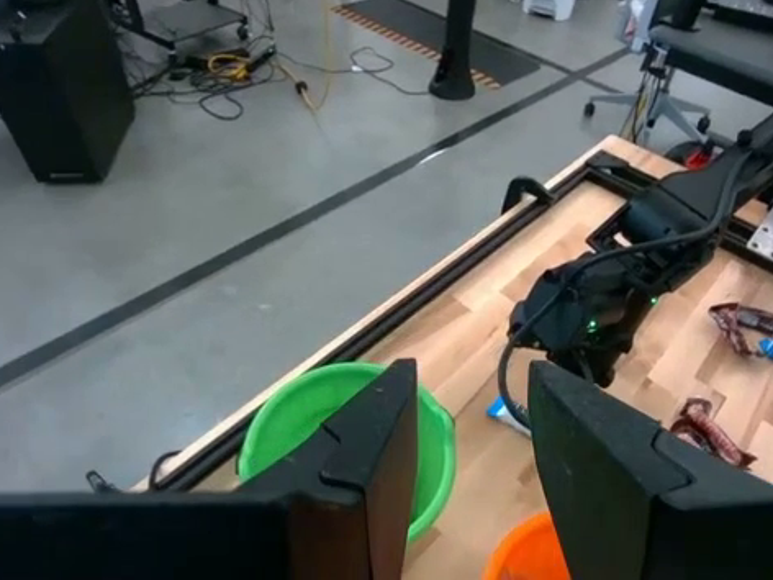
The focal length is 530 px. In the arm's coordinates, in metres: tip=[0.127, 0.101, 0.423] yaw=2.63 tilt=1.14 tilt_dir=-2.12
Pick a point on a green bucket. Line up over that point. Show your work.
Green bucket: at (308, 400)
Spot straight below the gripper: below the picture
Offset right in the picture ≈ -0.087 m
Offset up in the picture ≈ 0.200 m
Picture right, in the arm's axes = (cos(yaw), sin(yaw)) = (cos(2.63), sin(2.63)) = (-0.872, 0.490)
Picture up, in the arm's axes = (-sin(yaw), cos(yaw)) = (-0.490, -0.872)
Move = offset right × picture right + offset up × picture up = -0.087 × (-0.872, 0.490) + 0.200 × (-0.490, -0.872) = (-0.022, -0.217) m
New position = tip + move = (0.127, 0.101) + (-0.022, -0.217) = (0.105, -0.116) m
Length of the move = √((-0.022)² + (-0.217)²) = 0.218 m
Lined up before moving (within 0.02 m)? 0.218 ≥ 0.02, so no
